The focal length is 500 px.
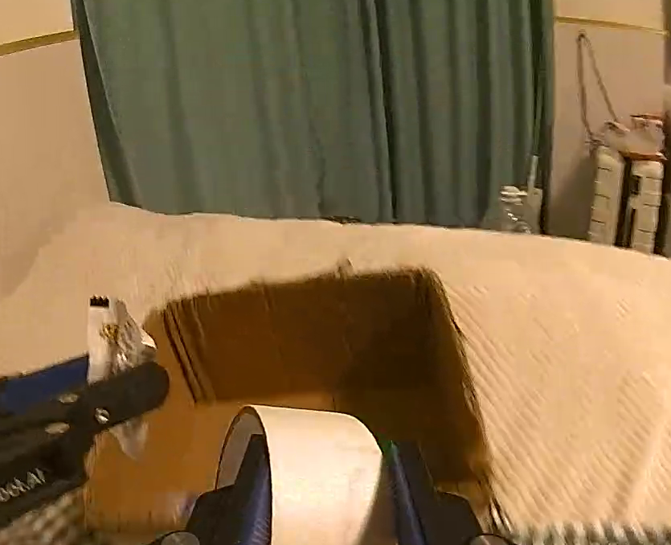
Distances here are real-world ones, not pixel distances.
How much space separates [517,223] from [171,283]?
5.315ft

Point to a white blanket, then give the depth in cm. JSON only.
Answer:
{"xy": [616, 364], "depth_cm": 47.4}

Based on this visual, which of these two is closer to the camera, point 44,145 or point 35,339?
point 35,339

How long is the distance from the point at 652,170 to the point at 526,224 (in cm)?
60.7

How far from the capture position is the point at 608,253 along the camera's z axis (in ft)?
2.043

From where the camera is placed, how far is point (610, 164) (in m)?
1.618

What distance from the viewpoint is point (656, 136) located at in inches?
62.40

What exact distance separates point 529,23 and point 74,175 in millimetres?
1826

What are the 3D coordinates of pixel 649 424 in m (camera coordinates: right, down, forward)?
(0.325, 0.147, 0.415)

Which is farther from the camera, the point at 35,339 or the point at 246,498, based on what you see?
the point at 35,339

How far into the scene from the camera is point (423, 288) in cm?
44.9

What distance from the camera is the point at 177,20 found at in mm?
1284

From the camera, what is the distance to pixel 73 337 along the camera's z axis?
64.5 cm

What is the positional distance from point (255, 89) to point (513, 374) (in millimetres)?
1500

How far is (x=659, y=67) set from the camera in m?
1.627

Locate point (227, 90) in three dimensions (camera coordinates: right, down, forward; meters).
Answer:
(-0.359, -0.615, 1.550)

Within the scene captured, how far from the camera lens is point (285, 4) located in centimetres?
167.5

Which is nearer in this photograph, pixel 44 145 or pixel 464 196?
pixel 44 145
